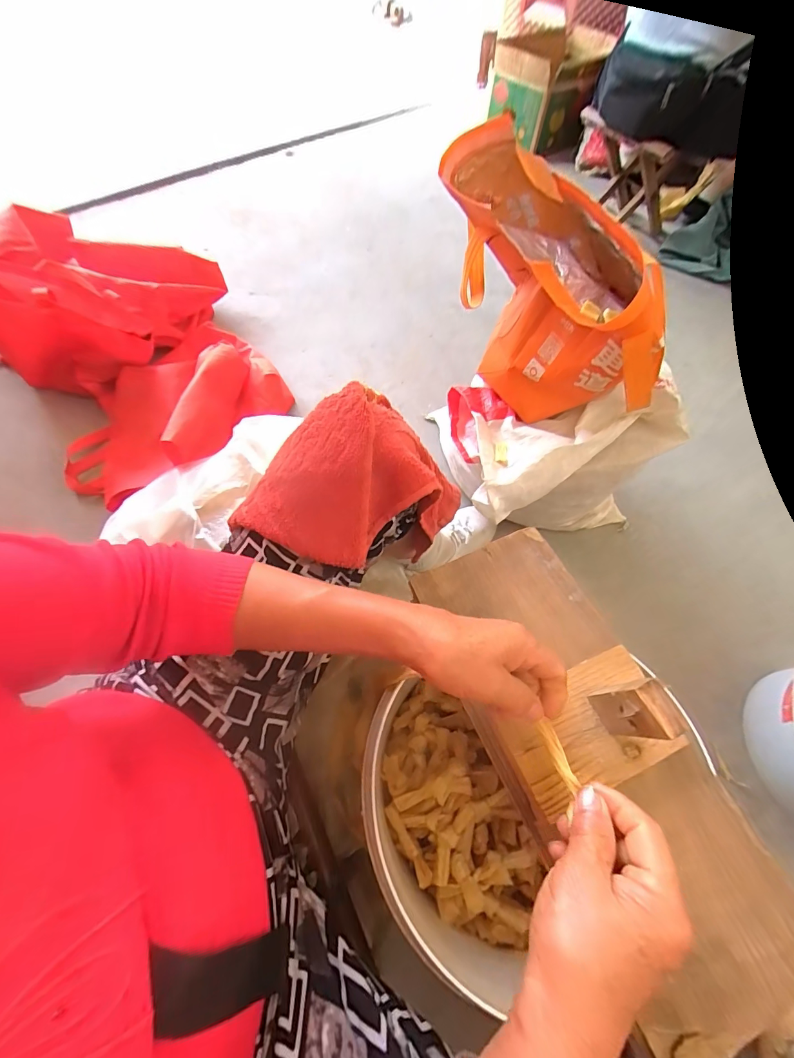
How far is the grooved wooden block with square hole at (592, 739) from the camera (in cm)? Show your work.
Endpoints: (519, 776), (661, 695)
Actual span ≈ 12.1 cm
Span in pixels = √((661 - 519)² + (776 - 695)²) = 163 px
Focal length ≈ 410 px
Depth = focal length × actual span / span in pixels = 410 × 12.1 / 163 = 30.4 cm
